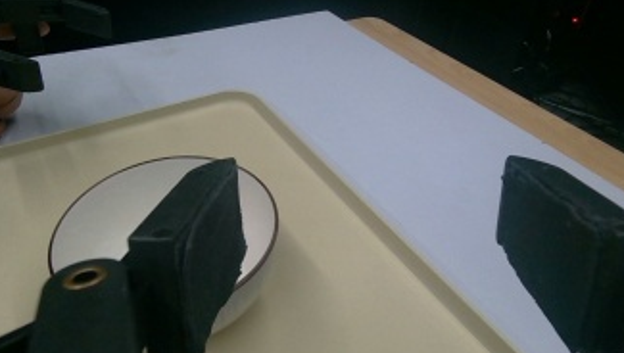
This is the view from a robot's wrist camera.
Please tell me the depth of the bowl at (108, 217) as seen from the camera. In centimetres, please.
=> 25.2 cm
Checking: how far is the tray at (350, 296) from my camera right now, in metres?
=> 0.274 m
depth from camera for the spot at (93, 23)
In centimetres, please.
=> 35.6 cm
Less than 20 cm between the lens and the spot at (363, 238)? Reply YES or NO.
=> NO
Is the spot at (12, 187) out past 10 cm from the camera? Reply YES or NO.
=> YES
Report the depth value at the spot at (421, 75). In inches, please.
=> 20.1 in
